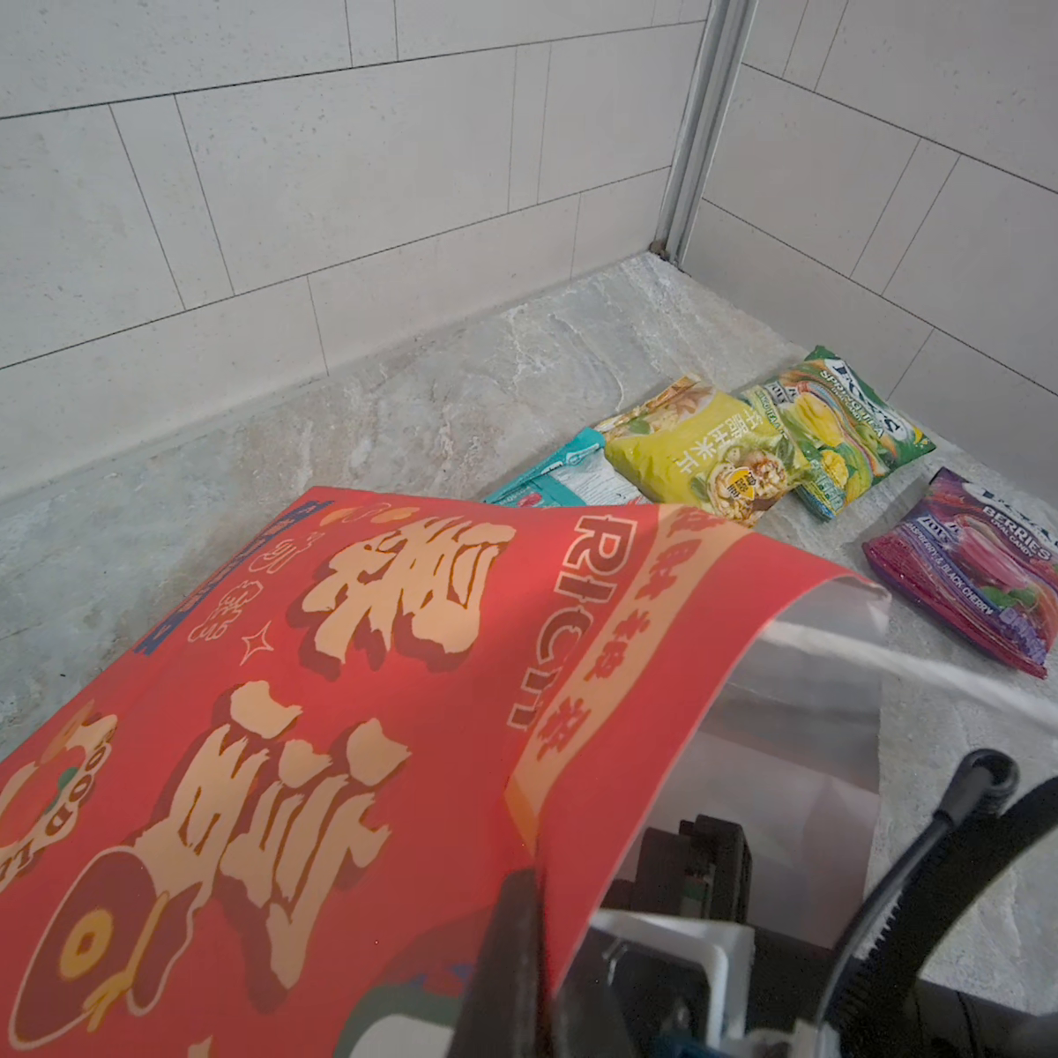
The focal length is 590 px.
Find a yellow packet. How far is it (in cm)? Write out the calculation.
Location: (695, 446)
Opposite edges: (644, 403), (766, 509)
Size in the image = √((766 - 644)² + (509 - 403)²) = 162 px
Actual size ≈ 12.9 cm
Distance from the camera = focal length × actual size / size in the image = 590 × 12.9 / 162 = 47.0 cm
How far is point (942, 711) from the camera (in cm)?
39.4
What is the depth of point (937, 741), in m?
0.381
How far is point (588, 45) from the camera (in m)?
0.518
